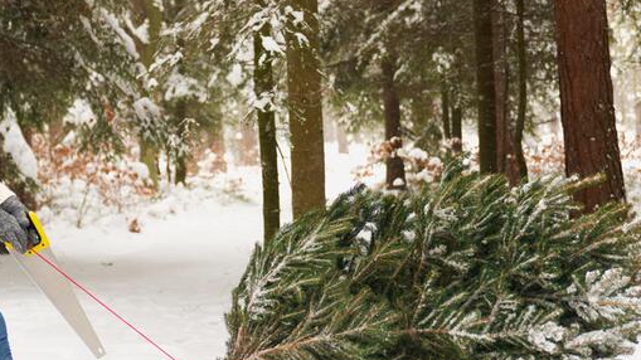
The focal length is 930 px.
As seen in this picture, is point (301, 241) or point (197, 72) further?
point (197, 72)

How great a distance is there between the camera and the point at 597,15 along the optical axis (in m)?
8.02

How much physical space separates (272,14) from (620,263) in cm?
497

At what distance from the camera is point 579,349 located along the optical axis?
3.75m

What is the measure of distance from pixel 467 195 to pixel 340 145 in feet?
181

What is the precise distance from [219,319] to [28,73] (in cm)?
452

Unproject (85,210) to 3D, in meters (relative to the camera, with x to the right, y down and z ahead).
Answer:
(-4.48, 0.59, 17.38)

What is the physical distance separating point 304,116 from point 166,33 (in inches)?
82.0

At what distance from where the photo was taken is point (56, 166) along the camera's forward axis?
1802 centimetres

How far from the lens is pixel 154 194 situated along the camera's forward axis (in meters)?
19.5

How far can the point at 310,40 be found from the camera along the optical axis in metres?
8.40

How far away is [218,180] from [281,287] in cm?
2340

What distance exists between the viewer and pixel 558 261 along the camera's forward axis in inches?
152

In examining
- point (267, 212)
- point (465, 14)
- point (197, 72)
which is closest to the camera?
point (267, 212)

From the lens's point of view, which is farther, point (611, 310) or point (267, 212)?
point (267, 212)

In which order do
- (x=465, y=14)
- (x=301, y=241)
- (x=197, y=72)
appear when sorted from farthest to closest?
(x=197, y=72) → (x=465, y=14) → (x=301, y=241)

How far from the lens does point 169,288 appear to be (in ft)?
36.7

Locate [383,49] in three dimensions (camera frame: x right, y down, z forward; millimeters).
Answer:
(995, -2079, 15001)

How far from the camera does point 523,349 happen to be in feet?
12.2

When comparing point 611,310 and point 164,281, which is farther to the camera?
point 164,281

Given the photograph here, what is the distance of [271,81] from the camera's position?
362 inches

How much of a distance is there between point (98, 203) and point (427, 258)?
15328mm

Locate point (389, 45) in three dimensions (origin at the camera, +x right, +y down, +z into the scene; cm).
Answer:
(100, -194, 1364)
